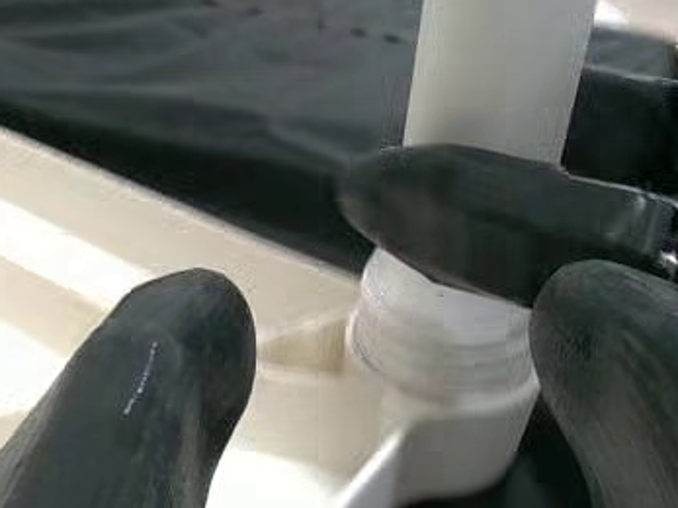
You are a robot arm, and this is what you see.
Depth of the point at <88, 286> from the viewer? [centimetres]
Roughly 24.4 centimetres from the viewpoint.

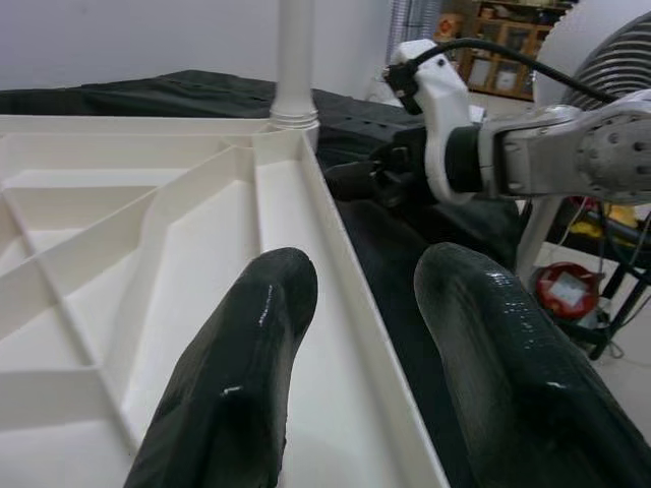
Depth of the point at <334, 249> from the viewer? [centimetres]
Roughly 23.2 centimetres from the viewpoint.

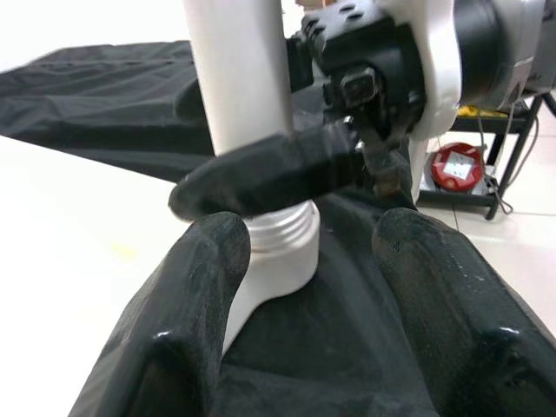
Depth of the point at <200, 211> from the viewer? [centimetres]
Roughly 13.9 centimetres from the viewpoint.

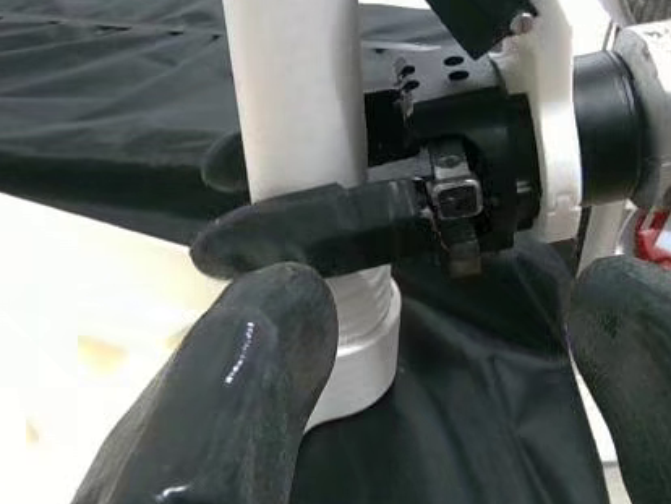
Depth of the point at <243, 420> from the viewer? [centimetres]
Roughly 6.3 centimetres from the viewpoint.

